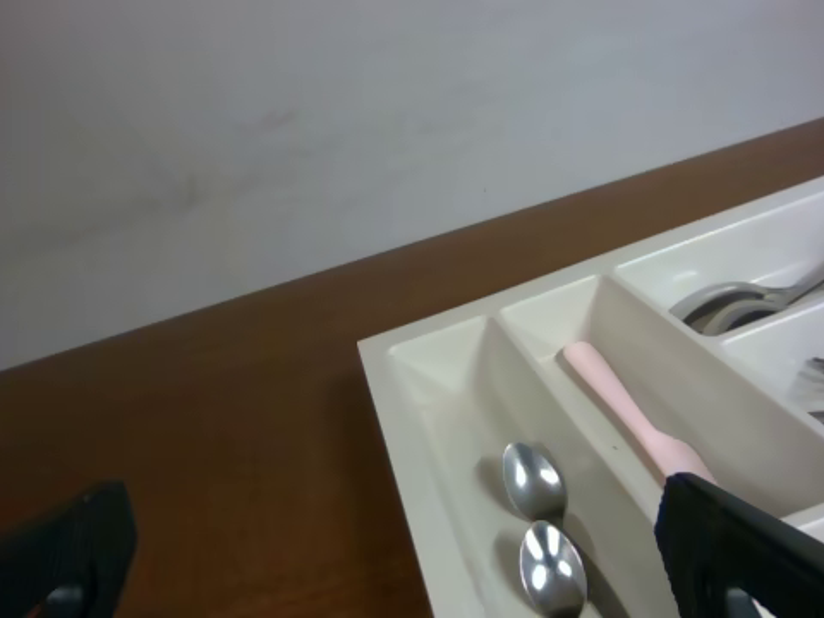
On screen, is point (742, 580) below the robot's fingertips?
Yes.
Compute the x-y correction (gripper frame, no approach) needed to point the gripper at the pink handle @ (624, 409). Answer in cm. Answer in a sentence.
You'd move 12.9 centimetres to the right and 11.9 centimetres down.
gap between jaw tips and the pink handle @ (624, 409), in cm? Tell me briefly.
About 26.0 centimetres straight-line.
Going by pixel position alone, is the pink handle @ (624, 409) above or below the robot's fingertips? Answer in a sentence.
In the photo, the pink handle @ (624, 409) is above the robot's fingertips.
